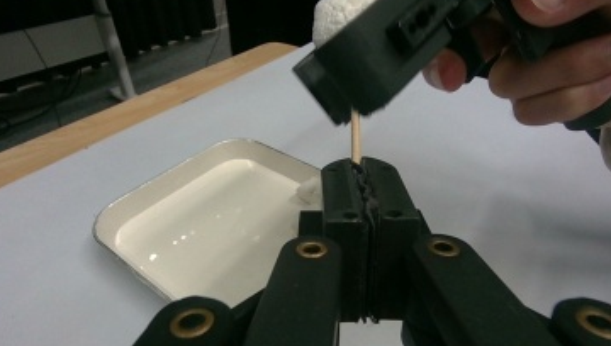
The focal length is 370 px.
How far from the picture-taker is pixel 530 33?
0.13 m

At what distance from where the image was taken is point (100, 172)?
13.16 inches

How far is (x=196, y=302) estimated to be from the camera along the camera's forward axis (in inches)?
2.47

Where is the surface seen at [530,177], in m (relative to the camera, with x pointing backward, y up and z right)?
(-0.327, -0.004, 0.206)

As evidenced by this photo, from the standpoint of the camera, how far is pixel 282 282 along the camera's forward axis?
64mm

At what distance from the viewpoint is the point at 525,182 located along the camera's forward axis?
321 mm

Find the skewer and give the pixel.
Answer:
(355,139)

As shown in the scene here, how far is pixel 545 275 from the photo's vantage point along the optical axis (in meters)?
0.24

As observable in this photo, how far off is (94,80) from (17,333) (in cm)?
205.0

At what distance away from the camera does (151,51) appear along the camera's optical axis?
7.388ft

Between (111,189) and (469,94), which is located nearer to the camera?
(111,189)

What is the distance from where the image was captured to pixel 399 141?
0.37m

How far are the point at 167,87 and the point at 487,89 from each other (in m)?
0.43

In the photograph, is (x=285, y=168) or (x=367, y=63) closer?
(x=367, y=63)

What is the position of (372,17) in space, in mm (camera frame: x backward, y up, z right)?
(-115, 48, 21)

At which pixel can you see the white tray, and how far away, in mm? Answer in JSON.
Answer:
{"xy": [165, 217], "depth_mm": 285}

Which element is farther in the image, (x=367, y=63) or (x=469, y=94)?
(x=469, y=94)

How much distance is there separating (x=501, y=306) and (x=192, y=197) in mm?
276

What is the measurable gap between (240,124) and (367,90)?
0.30 metres
